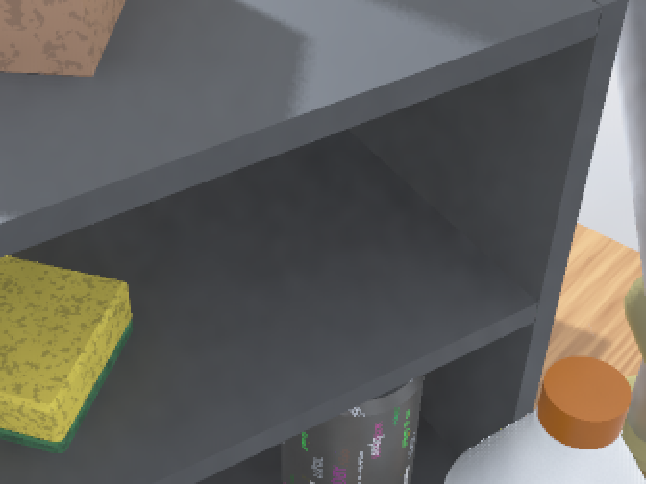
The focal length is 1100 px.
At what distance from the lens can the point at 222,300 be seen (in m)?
0.458

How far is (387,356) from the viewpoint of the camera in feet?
1.435

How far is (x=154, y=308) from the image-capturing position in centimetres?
45.4

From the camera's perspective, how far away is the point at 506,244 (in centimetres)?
46.6

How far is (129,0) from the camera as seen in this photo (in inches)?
14.52

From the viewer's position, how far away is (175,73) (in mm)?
336

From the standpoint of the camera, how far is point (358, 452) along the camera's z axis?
48.9 centimetres
